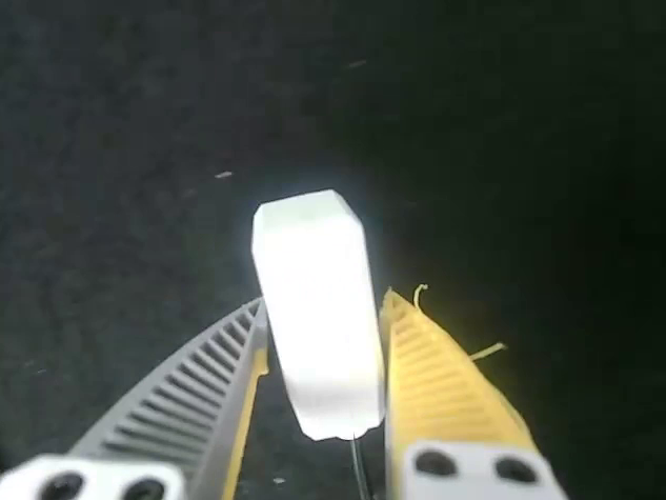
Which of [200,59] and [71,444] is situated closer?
[200,59]

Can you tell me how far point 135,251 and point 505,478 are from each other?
93 millimetres

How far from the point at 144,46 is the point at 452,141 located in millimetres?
72

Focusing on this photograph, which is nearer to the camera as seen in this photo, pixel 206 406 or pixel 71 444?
pixel 206 406

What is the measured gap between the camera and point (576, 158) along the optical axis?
0.377 ft

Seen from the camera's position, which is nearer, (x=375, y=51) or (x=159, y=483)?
(x=159, y=483)

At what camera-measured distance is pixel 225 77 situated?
10.6 cm

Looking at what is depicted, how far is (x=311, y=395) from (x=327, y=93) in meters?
0.07

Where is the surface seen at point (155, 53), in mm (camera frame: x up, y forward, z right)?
(43, 104, -39)

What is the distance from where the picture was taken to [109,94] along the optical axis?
0.348 ft

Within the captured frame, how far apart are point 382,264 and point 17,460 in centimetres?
12.0

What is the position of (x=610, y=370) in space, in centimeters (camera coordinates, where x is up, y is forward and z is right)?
(-3.3, 13.4, 7.6)

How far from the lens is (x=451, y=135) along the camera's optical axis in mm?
112

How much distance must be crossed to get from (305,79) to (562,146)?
2.43 inches

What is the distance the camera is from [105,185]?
4.43 inches

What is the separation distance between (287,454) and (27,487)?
3.31 inches

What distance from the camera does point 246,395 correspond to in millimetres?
98

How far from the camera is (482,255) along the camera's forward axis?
0.400 ft

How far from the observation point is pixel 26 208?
0.11 metres

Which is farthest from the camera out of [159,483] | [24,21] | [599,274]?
[599,274]

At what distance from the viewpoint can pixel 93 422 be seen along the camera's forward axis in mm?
135

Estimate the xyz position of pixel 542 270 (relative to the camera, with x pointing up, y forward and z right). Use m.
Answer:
(-0.005, 0.124, 0.053)

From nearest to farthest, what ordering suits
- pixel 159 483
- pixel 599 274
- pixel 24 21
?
pixel 159 483
pixel 24 21
pixel 599 274
